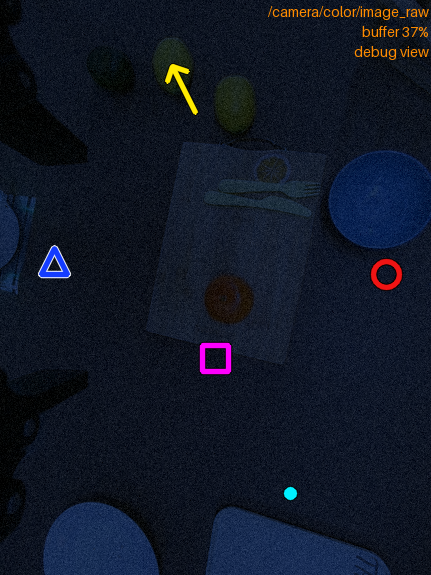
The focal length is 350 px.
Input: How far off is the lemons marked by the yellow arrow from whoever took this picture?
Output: About 55 centimeters.
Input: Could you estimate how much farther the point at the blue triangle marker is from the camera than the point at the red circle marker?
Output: Roughly 15 centimeters farther from the camera.
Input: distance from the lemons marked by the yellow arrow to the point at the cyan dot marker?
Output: 70 centimeters
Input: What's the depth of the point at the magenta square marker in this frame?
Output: Maybe 57 centimeters.
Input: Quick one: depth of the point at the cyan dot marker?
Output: Maybe 54 centimeters.
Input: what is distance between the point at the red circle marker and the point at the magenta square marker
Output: About 29 centimeters apart.
